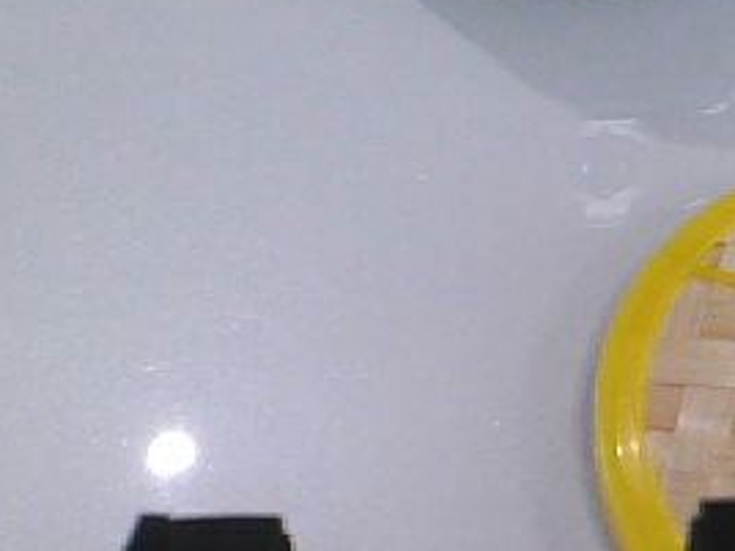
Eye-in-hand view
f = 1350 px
Is the gap between the camera and pixel (303, 163) smaller than 900 millimeters?
yes
Pixel (722, 185) vs pixel (544, 486), which is nearer the lens?
pixel (544, 486)
Estimate how far from the lens pixel (130, 319) is. No need to be exact.
about 460 millimeters
Camera distance of pixel (163, 335)? No need to be exact.
about 455 millimeters
Can you tell how far pixel (179, 418) is from the camera? No need to be exact.
about 435 millimeters
Is it more than 740 millimeters from the camera to pixel (596, 47)?
no
